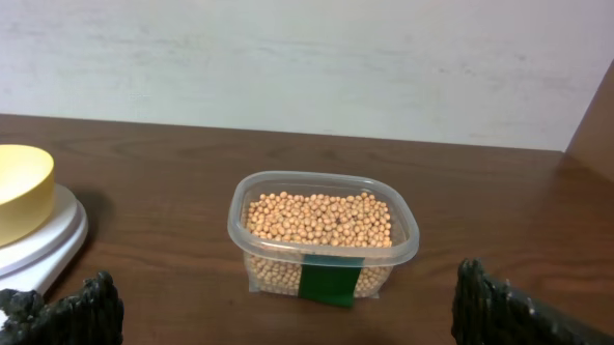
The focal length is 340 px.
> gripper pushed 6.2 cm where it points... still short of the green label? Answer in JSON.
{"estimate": true}
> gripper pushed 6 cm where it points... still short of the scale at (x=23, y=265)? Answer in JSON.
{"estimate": true}
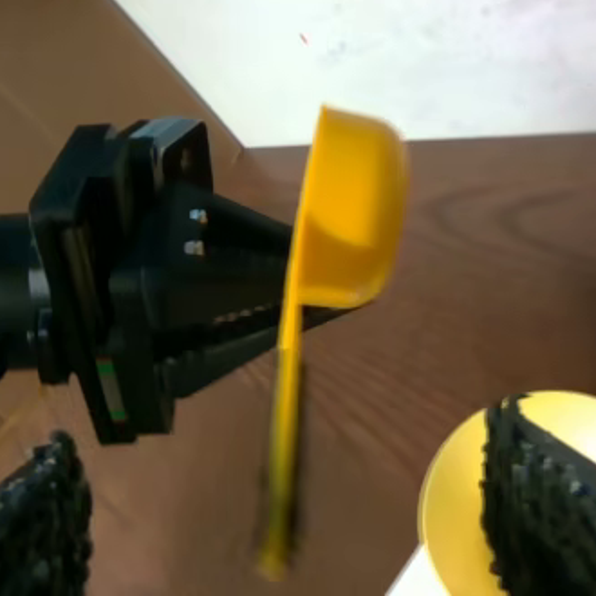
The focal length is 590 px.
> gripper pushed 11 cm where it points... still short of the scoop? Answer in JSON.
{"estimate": false}
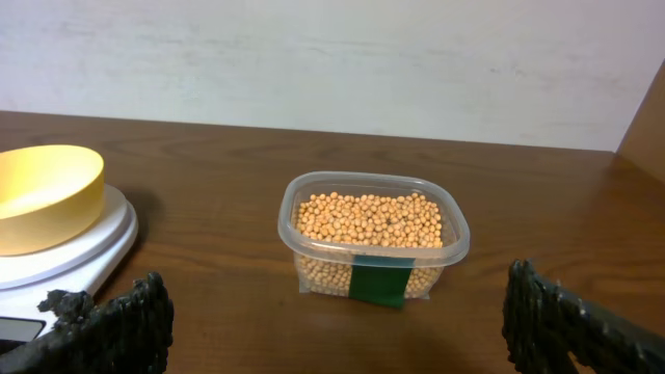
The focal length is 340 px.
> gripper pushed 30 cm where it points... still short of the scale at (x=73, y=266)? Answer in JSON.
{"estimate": false}
